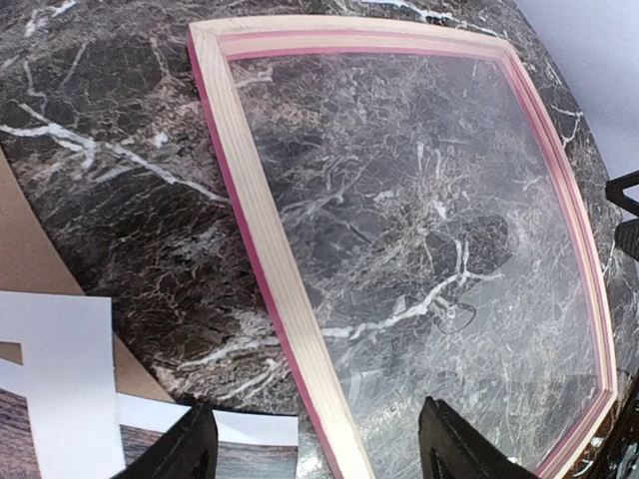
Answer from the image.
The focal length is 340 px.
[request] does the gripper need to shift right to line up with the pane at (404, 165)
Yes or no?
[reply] Yes
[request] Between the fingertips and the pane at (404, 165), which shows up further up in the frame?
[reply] In the frame, the pane at (404, 165) appears further up.
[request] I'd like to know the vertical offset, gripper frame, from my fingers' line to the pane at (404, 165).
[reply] Looks like 4.4 cm up.
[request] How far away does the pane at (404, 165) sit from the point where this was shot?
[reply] 22.1 cm, roughly.
